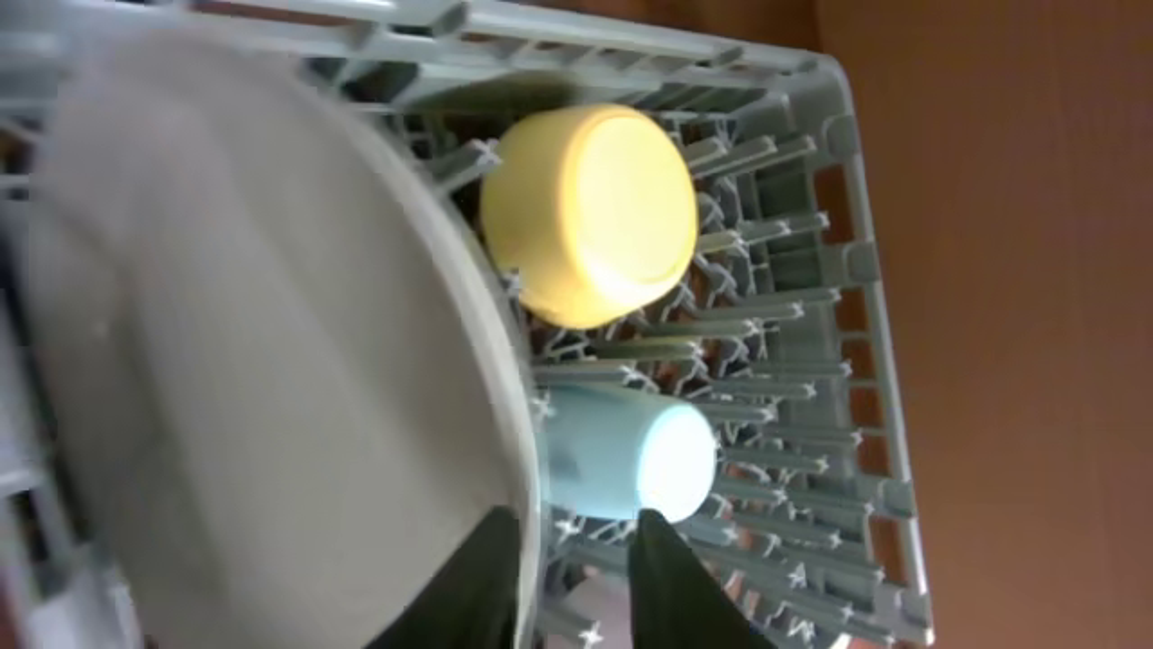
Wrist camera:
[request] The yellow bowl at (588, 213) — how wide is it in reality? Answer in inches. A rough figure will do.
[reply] 4in
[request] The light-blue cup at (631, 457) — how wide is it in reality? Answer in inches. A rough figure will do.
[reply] 3in
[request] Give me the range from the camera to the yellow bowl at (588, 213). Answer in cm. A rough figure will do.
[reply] 26cm
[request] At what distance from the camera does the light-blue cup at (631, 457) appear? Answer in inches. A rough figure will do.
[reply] 10in
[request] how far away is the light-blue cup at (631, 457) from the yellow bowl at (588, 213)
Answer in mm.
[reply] 111mm
